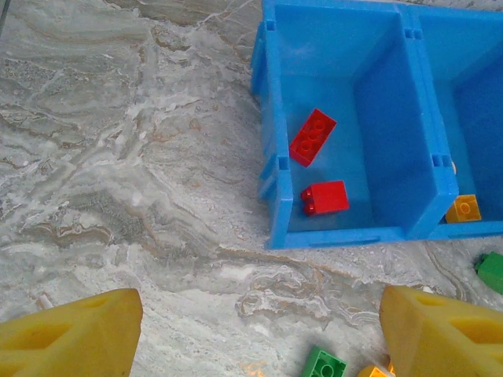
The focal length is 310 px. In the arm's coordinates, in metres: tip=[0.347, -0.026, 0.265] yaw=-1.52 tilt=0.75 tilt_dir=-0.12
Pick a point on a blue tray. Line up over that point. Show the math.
Blue tray: pixel (271, 181)
Where the gripper would land: (224, 288)
Error right in the picture ≈ 0.036 m
Error up in the picture ≈ 0.091 m
Picture right, in the arm's axes = (cos(yaw), sin(yaw)) = (cos(-1.52), sin(-1.52)) = (0.051, -0.999)
Picture up, in the arm's axes = (-sin(yaw), cos(yaw)) = (0.999, 0.051)
Move = error right × picture right + error up × picture up = 0.036 × (0.051, -0.999) + 0.091 × (0.999, 0.051) = (0.093, -0.031) m
Target = tip + move = (0.347, -0.026) + (0.093, -0.031) = (0.440, -0.057) m
Length of the move = √(0.093² + (-0.031)²) = 0.098 m
Lined up before the move (within 0.02 m)? 0.098 ≥ 0.02, so no
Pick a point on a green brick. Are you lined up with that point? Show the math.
Green brick: pixel (324, 364)
Where the gripper would land: (224, 288)
Error right in the picture ≈ 0.100 m
Error up in the picture ≈ -0.074 m
Picture right, in the arm's axes = (cos(yaw), sin(yaw)) = (cos(-1.52), sin(-1.52)) = (0.051, -0.999)
Picture up, in the arm's axes = (-sin(yaw), cos(yaw)) = (0.999, 0.051)
Move = error right × picture right + error up × picture up = 0.100 × (0.051, -0.999) + (-0.074) × (0.999, 0.051) = (-0.069, -0.104) m
Target = tip + move = (0.347, -0.026) + (-0.069, -0.104) = (0.278, -0.130) m
Length of the move = √((-0.069)² + (-0.104)²) = 0.125 m
Lined up (within 0.02 m)? 0.125 ≥ 0.02, so no
